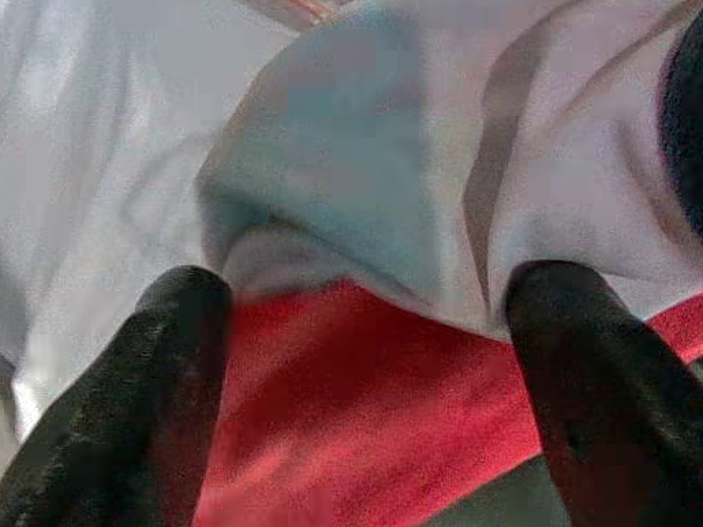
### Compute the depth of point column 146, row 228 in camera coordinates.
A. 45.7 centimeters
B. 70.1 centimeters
A. 45.7 centimeters

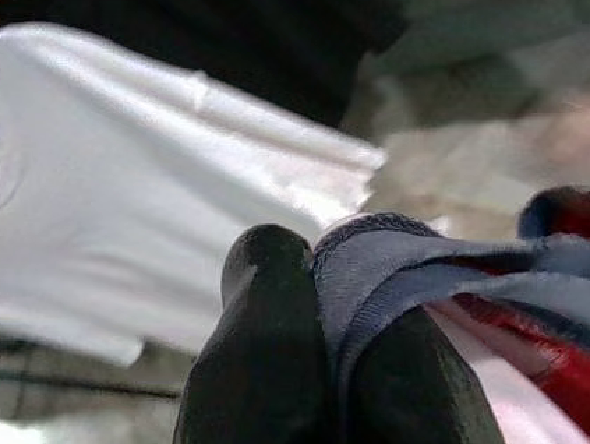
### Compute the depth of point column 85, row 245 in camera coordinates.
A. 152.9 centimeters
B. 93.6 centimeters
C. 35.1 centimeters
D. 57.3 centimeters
D. 57.3 centimeters

